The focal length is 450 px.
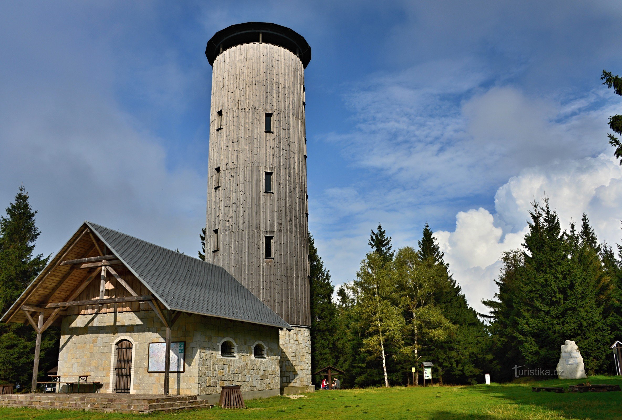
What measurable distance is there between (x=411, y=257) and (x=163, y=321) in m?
26.3

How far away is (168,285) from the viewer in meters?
16.7

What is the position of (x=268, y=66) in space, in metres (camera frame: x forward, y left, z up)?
(27.39, 2.55, 8.74)

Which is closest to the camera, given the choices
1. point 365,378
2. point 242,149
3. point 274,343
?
point 274,343

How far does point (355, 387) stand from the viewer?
130 feet

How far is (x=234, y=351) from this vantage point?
18.2 meters

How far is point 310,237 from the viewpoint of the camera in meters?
43.8

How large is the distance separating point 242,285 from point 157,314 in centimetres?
766

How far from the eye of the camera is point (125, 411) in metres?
13.0

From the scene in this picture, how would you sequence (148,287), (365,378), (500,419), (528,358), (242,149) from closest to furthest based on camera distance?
(500,419), (148,287), (242,149), (528,358), (365,378)

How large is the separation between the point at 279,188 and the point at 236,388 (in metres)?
12.3

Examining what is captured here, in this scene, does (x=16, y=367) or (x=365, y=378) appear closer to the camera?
(x=16, y=367)

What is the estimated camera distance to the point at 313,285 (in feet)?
133

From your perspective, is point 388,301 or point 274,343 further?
point 388,301

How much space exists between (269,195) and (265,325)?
791cm

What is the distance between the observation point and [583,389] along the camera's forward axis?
16.6 meters

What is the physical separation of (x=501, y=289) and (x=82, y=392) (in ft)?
122

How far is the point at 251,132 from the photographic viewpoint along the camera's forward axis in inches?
1027

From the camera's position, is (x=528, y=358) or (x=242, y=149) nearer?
(x=242, y=149)

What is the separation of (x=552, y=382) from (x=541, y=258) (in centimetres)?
983

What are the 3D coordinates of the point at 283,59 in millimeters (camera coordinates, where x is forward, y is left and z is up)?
(28109, 1684, 9393)

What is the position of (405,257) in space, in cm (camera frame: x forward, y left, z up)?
(3812, -798, -398)

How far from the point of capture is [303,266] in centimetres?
2581
